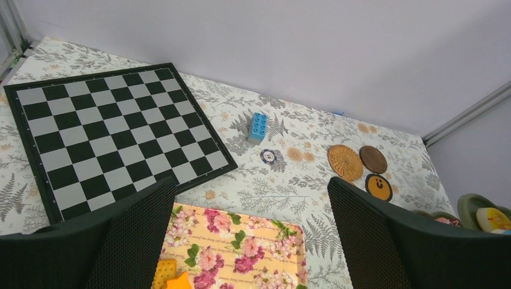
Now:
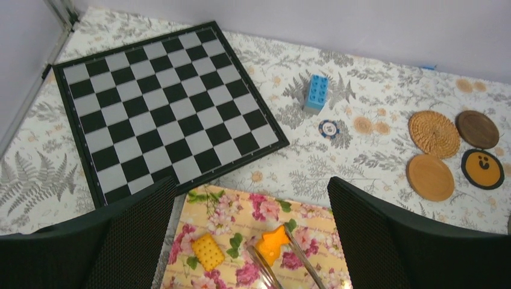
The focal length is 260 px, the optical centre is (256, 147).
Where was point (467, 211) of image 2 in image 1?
hidden
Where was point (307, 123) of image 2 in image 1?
[250, 151]
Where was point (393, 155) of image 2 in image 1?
[317, 178]
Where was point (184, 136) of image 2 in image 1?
[145, 158]
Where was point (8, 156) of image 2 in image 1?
out of view
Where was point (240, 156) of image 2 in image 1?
[196, 176]
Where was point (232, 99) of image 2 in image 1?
[188, 128]
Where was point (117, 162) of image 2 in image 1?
[76, 180]
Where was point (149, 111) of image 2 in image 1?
[110, 134]
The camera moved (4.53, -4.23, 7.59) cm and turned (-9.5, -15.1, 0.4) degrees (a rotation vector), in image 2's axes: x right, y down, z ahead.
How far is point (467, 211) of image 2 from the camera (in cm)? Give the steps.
Match in image 1: hidden, so can't triangulate
Depth ≈ 46.2 cm
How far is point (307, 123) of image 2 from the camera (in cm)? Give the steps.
Match in image 1: (250, 151)
Lens distortion: small
With the camera's turn undone = (250, 151) rotated by (9.5, 15.1, -0.4) degrees = (320, 107)
Parallax in y = 107 - 123 = -16 px
Pixels from centre = 107 - 147 = -40 px
Depth = (focal length × move down - pixels from centre × move ahead) / parallax = (260 × (-4.23) - (-40) × 7.59) / (-16) = (-1099.8 - (-303.6)) / (-16) = -796.2 / (-16) = 49.8 cm
